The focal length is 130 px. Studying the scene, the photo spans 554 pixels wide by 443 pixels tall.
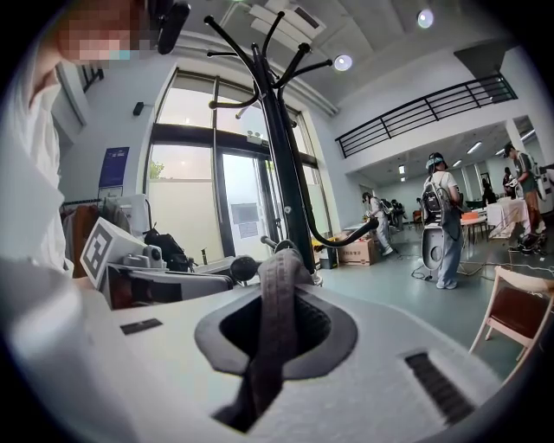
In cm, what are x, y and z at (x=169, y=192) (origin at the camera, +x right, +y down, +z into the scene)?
(-138.2, -33.8, 137.5)

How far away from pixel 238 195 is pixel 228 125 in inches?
53.19

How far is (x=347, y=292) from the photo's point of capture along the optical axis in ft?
4.925

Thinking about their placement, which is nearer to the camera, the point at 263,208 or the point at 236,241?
the point at 236,241

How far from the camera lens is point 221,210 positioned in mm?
1687

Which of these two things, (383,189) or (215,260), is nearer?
(215,260)

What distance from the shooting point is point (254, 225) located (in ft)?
6.627

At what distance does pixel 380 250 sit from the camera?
263.2 cm

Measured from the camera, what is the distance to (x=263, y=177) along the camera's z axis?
86.54 inches

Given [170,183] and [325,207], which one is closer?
[170,183]

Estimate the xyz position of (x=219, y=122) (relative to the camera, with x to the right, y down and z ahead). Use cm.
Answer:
(-100.4, -166.9, 185.1)

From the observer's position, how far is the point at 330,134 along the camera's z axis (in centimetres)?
360.2

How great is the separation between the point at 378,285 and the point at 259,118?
3.715 m

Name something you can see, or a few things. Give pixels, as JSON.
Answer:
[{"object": "short knobbed peg", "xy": [239, 267]}]

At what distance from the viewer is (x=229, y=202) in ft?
6.012

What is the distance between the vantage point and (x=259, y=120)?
2403 millimetres

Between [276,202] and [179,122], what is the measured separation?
2102 millimetres

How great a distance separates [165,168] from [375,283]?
3.329m
